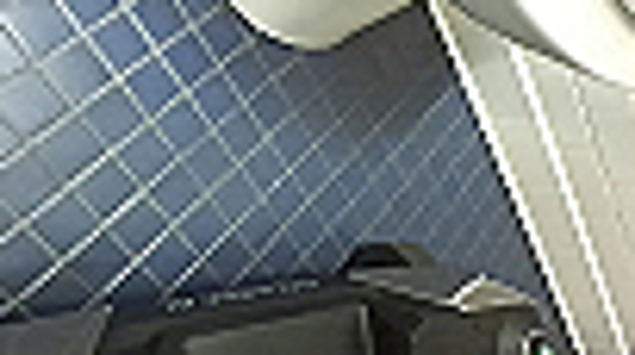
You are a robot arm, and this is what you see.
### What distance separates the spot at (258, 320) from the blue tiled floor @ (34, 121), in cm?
My estimate is 28.7 cm.

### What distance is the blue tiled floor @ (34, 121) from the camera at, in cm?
I'd say 54.1 cm.

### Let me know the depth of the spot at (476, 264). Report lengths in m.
I'd estimate 0.983 m.

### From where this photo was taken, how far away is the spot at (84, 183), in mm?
The spot at (84, 183) sits about 566 mm away.

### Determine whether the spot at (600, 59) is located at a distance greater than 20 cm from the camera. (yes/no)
Yes.

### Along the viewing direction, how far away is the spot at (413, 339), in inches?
That's 18.4 in.

